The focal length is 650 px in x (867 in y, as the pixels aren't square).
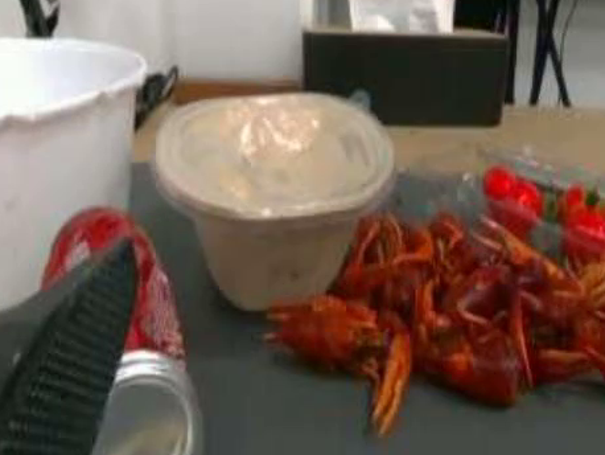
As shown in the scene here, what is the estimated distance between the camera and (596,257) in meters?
0.397

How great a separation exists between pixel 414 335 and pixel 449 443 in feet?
0.191

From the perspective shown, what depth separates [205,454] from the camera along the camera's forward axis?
0.288 m

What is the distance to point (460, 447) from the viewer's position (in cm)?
28.9

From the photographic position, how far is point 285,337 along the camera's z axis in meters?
0.338

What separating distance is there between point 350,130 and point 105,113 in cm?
16.9

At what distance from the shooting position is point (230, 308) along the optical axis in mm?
390

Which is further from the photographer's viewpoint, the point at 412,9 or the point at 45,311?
the point at 412,9

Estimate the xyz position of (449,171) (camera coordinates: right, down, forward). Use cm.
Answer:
(14.0, -4.0, 60.0)

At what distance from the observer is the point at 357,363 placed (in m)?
0.330

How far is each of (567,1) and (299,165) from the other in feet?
8.184

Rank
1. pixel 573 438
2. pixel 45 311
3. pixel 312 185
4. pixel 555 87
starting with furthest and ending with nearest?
1. pixel 555 87
2. pixel 312 185
3. pixel 573 438
4. pixel 45 311

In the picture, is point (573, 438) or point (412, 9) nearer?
point (573, 438)

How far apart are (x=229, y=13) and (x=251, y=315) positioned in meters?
0.443

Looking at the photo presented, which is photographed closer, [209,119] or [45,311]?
[45,311]

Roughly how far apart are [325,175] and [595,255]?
184 mm

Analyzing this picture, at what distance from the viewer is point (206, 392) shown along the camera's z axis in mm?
326

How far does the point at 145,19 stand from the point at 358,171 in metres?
0.482

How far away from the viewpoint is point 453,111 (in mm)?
719

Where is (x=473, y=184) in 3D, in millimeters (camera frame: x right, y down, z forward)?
(145, -27, 534)

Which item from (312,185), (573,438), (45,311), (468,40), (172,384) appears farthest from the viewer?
(468,40)

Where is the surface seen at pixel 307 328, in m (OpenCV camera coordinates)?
(0.003, 0.038, 0.333)

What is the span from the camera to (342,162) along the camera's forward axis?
45.4 centimetres
